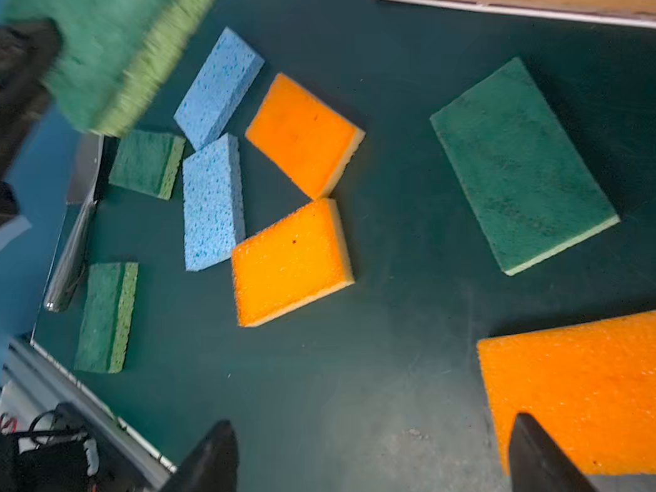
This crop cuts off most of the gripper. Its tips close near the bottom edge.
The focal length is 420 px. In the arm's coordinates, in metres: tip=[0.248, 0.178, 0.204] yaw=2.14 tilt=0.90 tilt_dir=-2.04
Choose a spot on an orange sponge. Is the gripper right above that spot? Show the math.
Orange sponge: at (625, 387)
Spot straight below the gripper: (533, 381)
Offset right in the image ≈ 0.044 m
Offset up in the image ≈ 0.000 m
Image right, in the arm's axes = (cos(yaw), sin(yaw)) = (cos(2.14), sin(2.14)) = (-0.539, 0.842)
Image up, in the arm's axes = (-sin(yaw), cos(yaw)) = (-0.842, -0.539)
Move = offset right × image right + offset up × image up = 0.044 × (-0.539, 0.842) + 0.000 × (-0.842, -0.539) = (-0.024, 0.037) m
Goal = tip + move = (0.248, 0.178) + (-0.024, 0.037) = (0.224, 0.215) m
Length of the move = √((-0.024)² + 0.037²) = 0.044 m
Lined up (within 0.02 m)? 0.044 ≥ 0.02, so no
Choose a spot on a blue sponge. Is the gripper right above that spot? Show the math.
Blue sponge: at (229, 71)
Spot straight below the gripper: (533, 381)
Offset right in the image ≈ -0.294 m
Offset up in the image ≈ 0.285 m
Image right, in the arm's axes = (cos(yaw), sin(yaw)) = (cos(2.14), sin(2.14)) = (-0.539, 0.842)
Image up, in the arm's axes = (-sin(yaw), cos(yaw)) = (-0.842, -0.539)
Move = offset right × image right + offset up × image up = -0.294 × (-0.539, 0.842) + 0.285 × (-0.842, -0.539) = (-0.082, -0.401) m
Goal = tip + move = (0.248, 0.178) + (-0.082, -0.401) = (0.166, -0.223) m
Length of the move = √((-0.082)² + (-0.401)²) = 0.409 m
Lined up (within 0.02 m)? 0.409 ≥ 0.02, so no
